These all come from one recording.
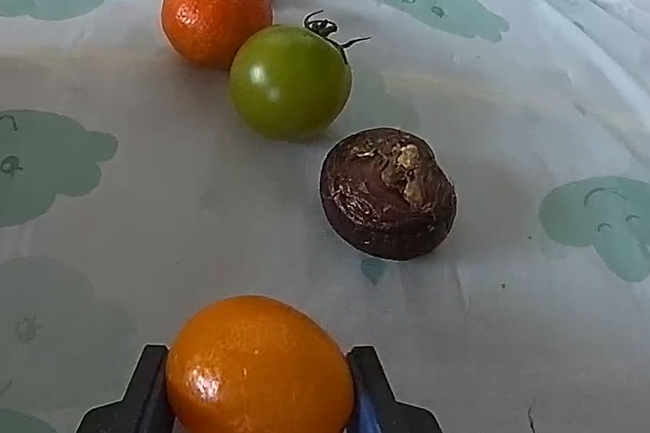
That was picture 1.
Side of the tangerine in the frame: left.
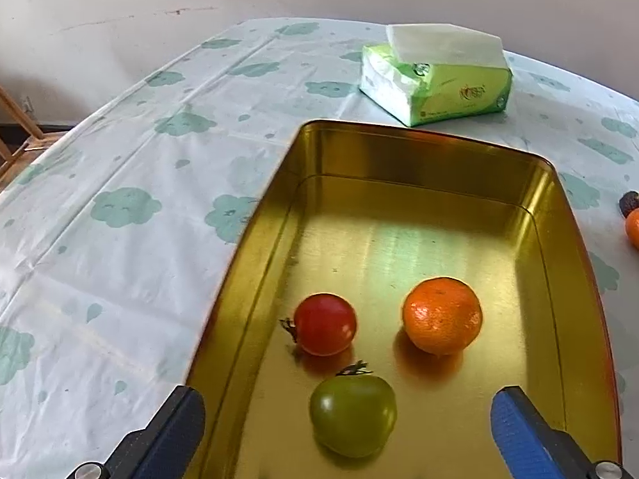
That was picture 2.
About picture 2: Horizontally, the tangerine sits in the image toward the right.
